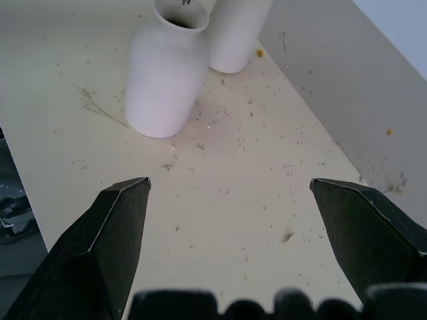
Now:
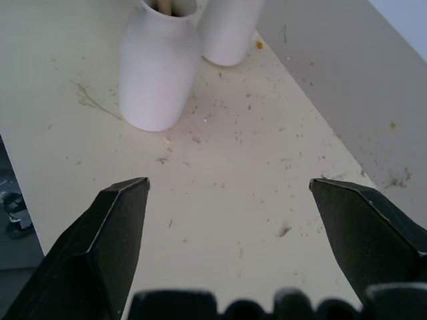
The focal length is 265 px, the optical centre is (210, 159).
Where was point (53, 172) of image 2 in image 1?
[59, 178]
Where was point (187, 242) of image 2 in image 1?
[192, 248]
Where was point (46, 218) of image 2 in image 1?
[53, 225]
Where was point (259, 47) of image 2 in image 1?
[260, 55]
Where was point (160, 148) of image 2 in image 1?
[165, 154]
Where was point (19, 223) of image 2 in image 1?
[11, 228]
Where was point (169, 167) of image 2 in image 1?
[174, 173]
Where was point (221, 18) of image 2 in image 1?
[225, 27]
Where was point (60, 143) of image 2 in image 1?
[66, 149]
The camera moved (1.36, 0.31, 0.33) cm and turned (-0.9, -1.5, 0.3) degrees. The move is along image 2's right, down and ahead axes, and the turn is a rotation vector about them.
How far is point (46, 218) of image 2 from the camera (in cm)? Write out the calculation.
In image 1: (53, 225)
Lens distortion: small
Without the rotation = (53, 225) rotated by (0.9, 1.5, -0.3) degrees = (63, 220)
Disparity in x = 63 - 46 = 17 px
Pixels from centre = 63 - 210 = -147 px
Depth = (focal length * move right - pixels from centre * move ahead) / disparity = (265 * 1.36 - (-147) * 0.33) / 17 = (360.4 - (-48.51)) / 17 = 408.91 / 17 = 24.1 cm
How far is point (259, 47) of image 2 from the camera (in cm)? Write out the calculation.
In image 1: (260, 55)
Lens distortion: small
Without the rotation = (260, 55) rotated by (0.9, 1.5, -0.3) degrees = (267, 49)
Disparity in x = 267 - 259 = 8 px, too small to triangulate
Depth by eye ~ 45.0 cm
